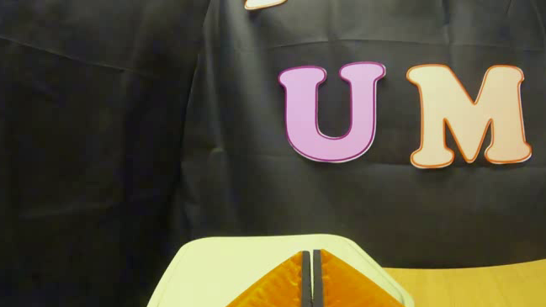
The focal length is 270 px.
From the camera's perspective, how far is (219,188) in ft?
2.848

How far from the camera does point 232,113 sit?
834 mm

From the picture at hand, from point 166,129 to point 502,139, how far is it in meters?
0.961

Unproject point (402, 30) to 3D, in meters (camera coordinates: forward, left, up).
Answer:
(0.596, -0.348, 0.383)

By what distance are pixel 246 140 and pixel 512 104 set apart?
77.6cm

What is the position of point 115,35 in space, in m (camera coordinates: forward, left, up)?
(0.531, 0.419, 0.320)

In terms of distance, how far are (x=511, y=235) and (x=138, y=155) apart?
1064 mm

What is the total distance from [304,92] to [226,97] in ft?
0.903

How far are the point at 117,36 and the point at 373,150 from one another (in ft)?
2.460

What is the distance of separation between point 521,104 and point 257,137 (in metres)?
0.764

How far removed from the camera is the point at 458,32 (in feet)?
1.720

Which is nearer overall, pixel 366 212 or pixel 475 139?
pixel 475 139

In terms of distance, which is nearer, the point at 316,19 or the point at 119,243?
the point at 119,243

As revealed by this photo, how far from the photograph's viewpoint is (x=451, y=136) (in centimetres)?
55.5

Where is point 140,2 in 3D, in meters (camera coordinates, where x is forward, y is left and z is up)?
(0.567, 0.395, 0.456)

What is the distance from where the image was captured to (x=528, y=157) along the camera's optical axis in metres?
0.448

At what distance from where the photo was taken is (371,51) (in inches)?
24.92

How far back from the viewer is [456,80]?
0.539 m

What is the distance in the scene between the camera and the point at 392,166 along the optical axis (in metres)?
0.629

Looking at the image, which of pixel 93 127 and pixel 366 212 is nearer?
pixel 93 127

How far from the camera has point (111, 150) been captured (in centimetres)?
59.5
